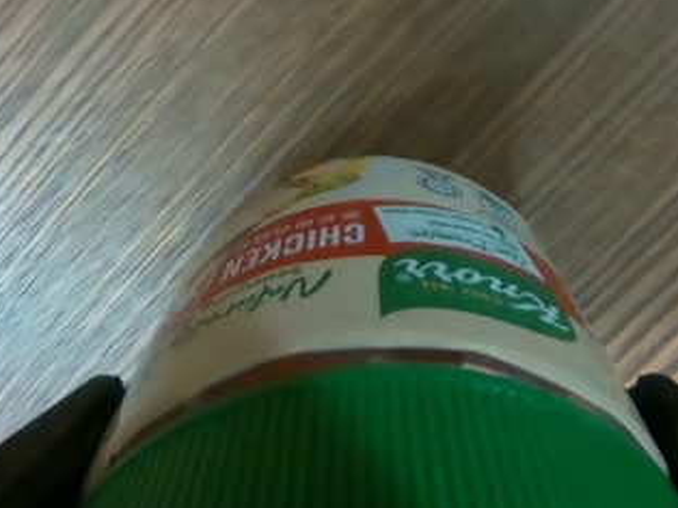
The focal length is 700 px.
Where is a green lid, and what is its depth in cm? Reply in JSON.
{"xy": [370, 457], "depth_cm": 5.7}
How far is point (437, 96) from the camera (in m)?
0.132
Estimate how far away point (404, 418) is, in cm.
6.0
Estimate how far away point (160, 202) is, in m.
0.133
